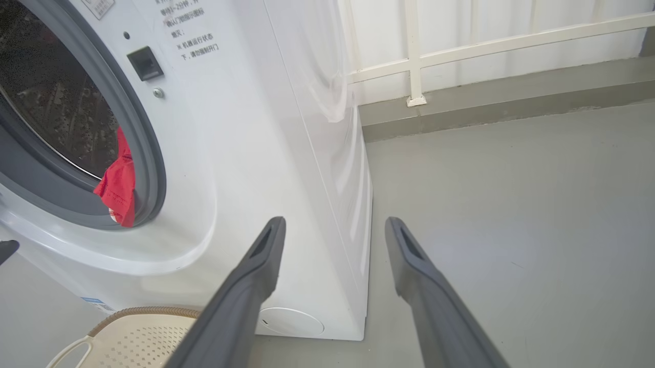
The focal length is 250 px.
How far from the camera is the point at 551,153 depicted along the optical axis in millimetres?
638

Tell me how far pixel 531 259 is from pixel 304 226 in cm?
43.6

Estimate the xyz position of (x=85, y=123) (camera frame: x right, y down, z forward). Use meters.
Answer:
(-0.407, -0.098, 0.412)

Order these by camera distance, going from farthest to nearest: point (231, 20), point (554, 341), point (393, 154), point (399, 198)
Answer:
point (393, 154), point (399, 198), point (554, 341), point (231, 20)

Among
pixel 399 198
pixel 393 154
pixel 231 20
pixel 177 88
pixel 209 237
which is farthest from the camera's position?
pixel 393 154

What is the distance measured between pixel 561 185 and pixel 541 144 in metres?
0.19

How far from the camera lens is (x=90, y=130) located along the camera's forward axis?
1.353 ft

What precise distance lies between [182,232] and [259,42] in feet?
0.81

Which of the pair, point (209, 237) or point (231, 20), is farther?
point (209, 237)

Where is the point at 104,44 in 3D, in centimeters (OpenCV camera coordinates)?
(-16.9, -10.5, 18.5)

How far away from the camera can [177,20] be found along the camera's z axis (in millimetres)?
150

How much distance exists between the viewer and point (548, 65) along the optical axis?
0.88 metres

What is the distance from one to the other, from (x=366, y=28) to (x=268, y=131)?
79.9 centimetres

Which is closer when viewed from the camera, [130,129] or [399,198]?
[130,129]

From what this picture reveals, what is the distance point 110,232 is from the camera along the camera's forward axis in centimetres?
34.3

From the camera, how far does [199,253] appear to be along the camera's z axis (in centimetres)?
30.2

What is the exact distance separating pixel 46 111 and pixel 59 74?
0.257ft

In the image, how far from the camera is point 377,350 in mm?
378

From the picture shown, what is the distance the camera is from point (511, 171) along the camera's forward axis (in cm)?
62.2

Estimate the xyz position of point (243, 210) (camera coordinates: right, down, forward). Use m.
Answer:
(-0.078, 0.027, 0.239)

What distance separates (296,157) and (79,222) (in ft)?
1.16

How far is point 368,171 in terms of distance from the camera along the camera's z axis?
0.64 metres
